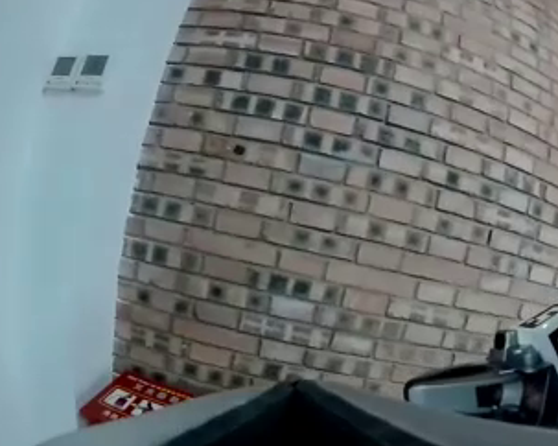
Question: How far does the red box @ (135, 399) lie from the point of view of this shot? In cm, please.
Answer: 58.6 cm, roughly.

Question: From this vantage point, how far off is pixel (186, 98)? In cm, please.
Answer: Approximately 70.8 cm.

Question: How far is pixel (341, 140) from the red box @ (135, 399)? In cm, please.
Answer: That's roughly 83.8 cm.

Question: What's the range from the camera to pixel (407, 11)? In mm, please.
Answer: 672 mm from the camera.

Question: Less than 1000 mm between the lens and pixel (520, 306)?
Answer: yes

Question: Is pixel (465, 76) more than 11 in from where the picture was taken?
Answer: yes

